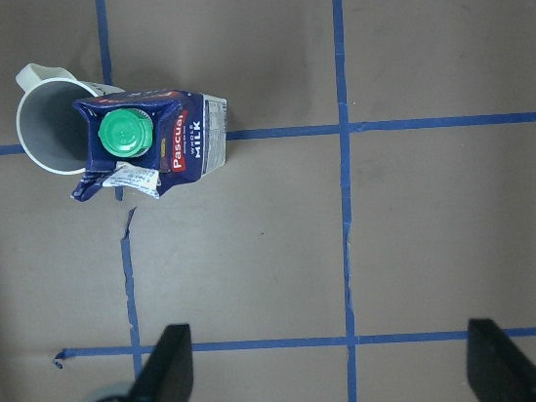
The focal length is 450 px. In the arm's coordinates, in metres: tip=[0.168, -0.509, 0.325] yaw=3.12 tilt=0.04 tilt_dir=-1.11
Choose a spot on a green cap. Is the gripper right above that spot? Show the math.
Green cap: pixel (125, 133)
Going straight down, the gripper lands at: (311, 199)
Gap right in the picture: about -0.120 m
Gap up in the picture: about 0.073 m
Picture right, in the arm's axes = (cos(yaw), sin(yaw)) = (cos(3.12), sin(3.12)) = (-1.000, 0.022)
Picture up, in the arm's axes = (-sin(yaw), cos(yaw)) = (-0.022, -1.000)
Move = gap right * picture right + gap up * picture up = -0.120 * (-1.000, 0.022) + 0.073 * (-0.022, -1.000) = (0.118, -0.076) m
Target = tip + move = (0.168, -0.509) + (0.118, -0.076) = (0.286, -0.585) m
Length of the move = sqrt(0.118^2 + (-0.076)^2) = 0.140 m
Lined up (within 0.02 m)? 0.140 >= 0.02, so no
